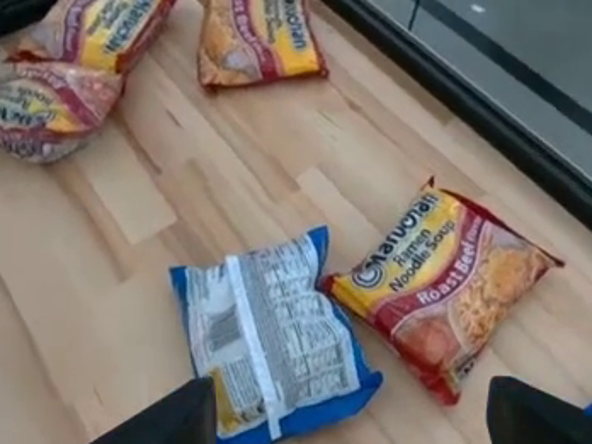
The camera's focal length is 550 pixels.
Q1. Scanning the image right to left, which of the blue noodle packet at (274, 347) or the orange crinkly Maruchan packet at (453, 267) would the arm reach last?
A1. the blue noodle packet

Q2. To stop the blue noodle packet at (274, 347) from being pushed sideways into the orange crinkly Maruchan packet at (453, 267), which side of the blue noodle packet at (274, 347) should a stopper go on, left or right, as the camera sees it?
A2. right

